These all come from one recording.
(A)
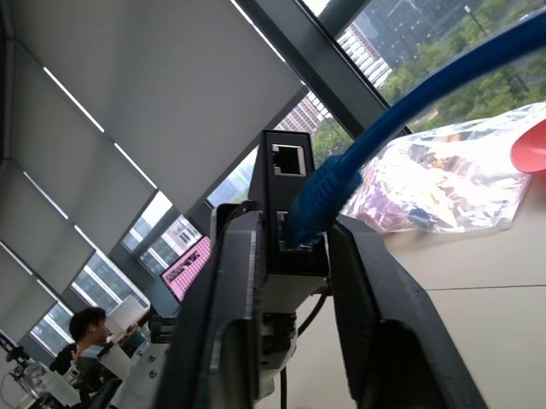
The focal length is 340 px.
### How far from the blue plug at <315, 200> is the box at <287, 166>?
0.039 m

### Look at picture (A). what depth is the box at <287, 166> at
0.116 m

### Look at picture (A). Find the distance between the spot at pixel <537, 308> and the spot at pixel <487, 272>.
0.084 m

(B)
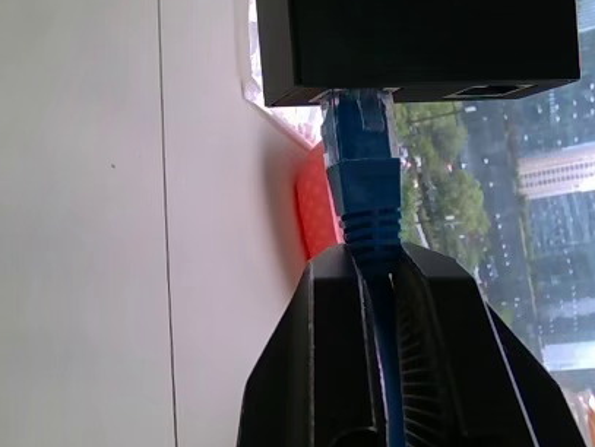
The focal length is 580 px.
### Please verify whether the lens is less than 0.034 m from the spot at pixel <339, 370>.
no

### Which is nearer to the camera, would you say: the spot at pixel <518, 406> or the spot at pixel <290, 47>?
the spot at pixel <518, 406>

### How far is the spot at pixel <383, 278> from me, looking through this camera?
0.091 m

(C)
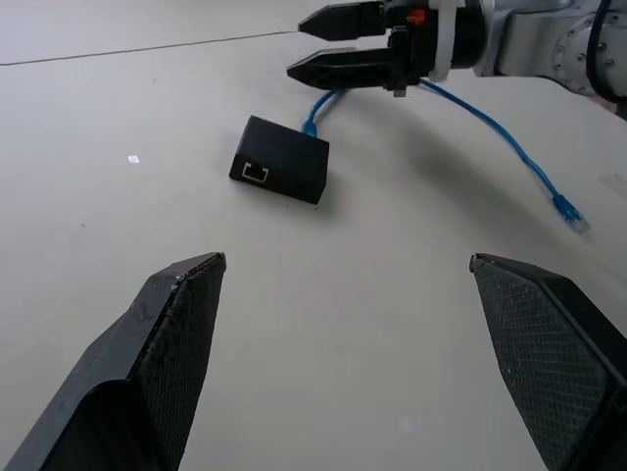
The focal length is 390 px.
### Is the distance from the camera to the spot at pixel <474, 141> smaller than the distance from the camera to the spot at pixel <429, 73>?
no

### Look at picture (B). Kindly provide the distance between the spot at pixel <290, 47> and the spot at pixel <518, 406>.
0.057 m

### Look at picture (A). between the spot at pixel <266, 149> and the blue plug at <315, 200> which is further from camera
the spot at pixel <266, 149>

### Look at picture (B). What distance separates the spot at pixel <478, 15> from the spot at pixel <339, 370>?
0.058 m

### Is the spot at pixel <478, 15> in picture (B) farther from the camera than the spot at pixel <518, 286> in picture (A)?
no

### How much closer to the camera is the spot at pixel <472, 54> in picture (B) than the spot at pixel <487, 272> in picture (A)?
0.282 m

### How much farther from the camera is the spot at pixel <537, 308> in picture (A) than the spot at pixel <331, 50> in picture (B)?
0.202 m

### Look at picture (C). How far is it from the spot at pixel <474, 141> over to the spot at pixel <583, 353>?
0.365 m

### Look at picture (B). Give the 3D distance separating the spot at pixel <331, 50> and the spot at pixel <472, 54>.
0.022 m

